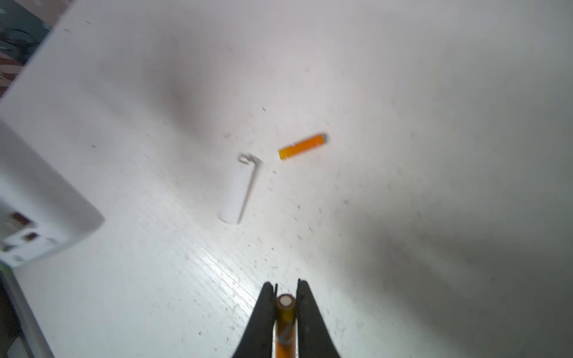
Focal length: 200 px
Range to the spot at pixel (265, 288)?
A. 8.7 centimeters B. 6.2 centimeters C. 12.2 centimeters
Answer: A.
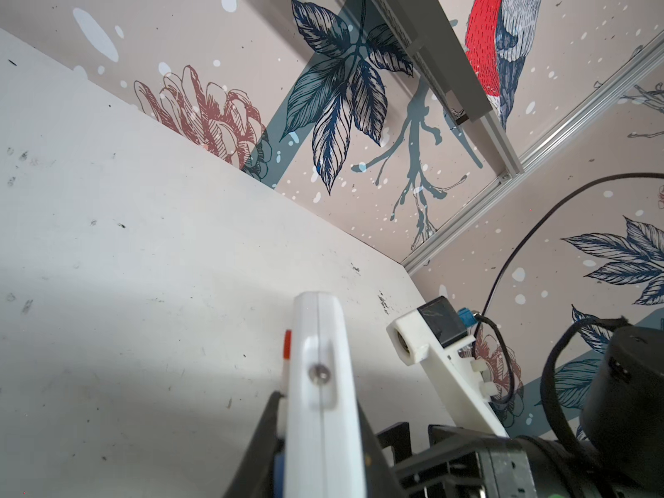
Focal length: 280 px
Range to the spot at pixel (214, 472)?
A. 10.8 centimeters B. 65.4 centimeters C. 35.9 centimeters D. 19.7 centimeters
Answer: D.
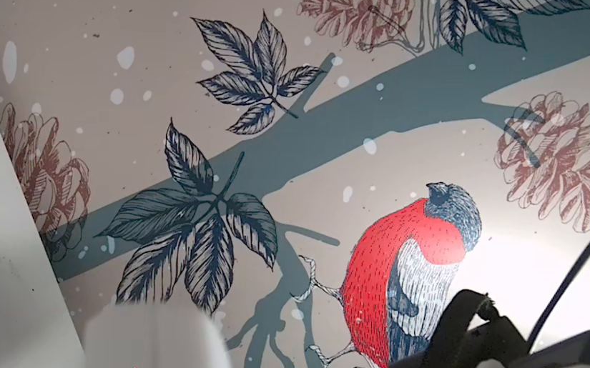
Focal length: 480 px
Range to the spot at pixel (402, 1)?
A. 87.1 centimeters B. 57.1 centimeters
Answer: A.
